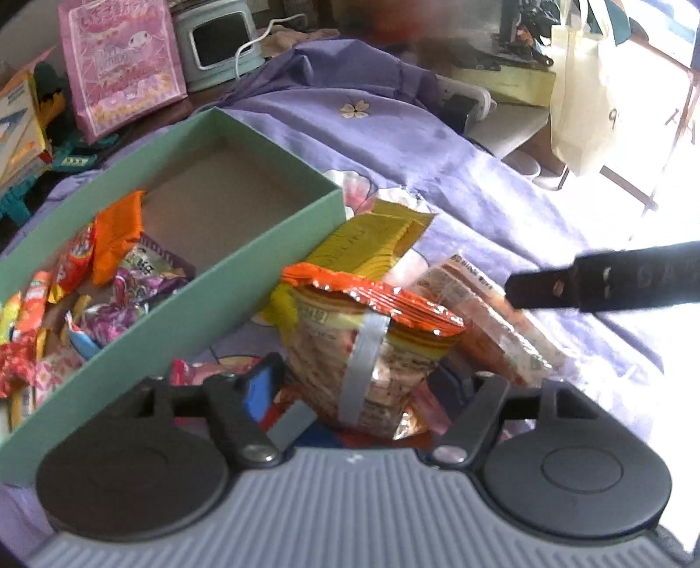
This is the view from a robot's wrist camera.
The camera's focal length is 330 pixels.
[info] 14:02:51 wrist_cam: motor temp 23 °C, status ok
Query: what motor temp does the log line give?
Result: 23 °C
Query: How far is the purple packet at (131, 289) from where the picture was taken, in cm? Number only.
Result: 19.8
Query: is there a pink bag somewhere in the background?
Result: yes, there's a pink bag at the back on the left.
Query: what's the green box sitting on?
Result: a purple cloth
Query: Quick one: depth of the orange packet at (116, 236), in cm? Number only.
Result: 24.1
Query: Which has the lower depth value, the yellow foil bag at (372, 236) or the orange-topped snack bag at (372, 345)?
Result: orange-topped snack bag
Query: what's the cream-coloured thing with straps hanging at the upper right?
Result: a tote bag
